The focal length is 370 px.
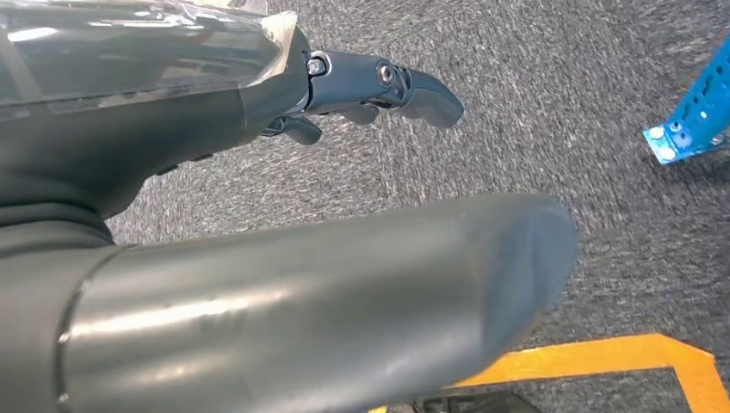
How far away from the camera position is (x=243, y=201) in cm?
67.1

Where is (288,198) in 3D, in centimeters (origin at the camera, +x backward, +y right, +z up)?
(-64.4, -13.6, 2.0)

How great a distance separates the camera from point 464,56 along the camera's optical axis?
60.9 cm

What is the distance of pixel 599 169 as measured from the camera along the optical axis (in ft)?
1.645

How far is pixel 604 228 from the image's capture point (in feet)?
1.578

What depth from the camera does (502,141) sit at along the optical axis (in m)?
0.553

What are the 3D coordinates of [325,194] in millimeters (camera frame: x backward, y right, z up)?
(-623, -69, 25)

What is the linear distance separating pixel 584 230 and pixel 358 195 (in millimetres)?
328

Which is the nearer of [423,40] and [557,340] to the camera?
[557,340]

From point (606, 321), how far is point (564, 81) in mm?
342

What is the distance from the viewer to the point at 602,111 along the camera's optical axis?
0.519 meters

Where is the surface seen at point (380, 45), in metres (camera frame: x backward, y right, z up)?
(-0.666, 0.025, 0.297)

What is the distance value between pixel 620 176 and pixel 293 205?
48.8 centimetres

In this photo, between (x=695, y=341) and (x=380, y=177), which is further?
(x=380, y=177)

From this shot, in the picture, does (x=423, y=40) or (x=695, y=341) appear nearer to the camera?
(x=695, y=341)

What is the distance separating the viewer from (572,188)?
1.660ft

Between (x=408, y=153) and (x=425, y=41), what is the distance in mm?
209

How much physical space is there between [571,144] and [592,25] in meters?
0.198

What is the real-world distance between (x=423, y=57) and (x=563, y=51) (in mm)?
217

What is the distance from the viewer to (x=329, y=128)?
65.2 cm

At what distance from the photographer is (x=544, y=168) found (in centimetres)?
52.5
